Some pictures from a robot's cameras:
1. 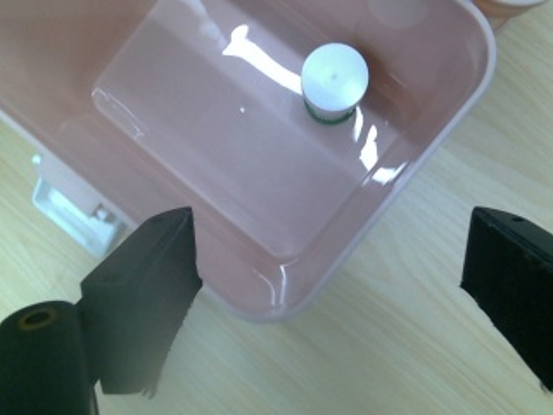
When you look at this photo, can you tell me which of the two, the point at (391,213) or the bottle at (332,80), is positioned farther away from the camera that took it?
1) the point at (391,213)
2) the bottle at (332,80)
1)
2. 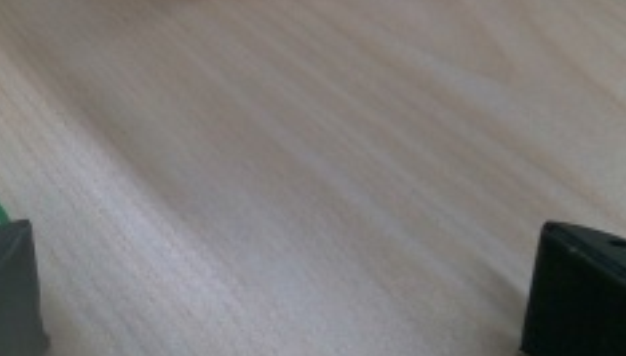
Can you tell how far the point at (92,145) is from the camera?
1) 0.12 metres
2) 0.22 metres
1)
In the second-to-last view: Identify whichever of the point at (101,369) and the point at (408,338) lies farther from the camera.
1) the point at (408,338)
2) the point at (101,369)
1)
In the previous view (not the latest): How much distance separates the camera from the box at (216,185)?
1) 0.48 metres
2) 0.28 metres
2)
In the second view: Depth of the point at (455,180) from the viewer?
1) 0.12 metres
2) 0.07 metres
1)
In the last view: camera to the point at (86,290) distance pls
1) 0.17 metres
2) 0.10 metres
2)
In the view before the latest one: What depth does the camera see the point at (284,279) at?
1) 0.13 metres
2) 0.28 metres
2)
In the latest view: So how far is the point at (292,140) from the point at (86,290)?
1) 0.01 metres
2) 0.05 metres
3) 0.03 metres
2)
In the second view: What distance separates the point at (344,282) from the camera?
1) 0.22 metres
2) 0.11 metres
2)
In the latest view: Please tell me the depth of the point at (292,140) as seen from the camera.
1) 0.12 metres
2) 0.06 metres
1)
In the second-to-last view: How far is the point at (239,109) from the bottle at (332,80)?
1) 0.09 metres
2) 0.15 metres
1)
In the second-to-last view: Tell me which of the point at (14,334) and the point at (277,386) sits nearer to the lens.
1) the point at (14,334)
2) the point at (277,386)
1)
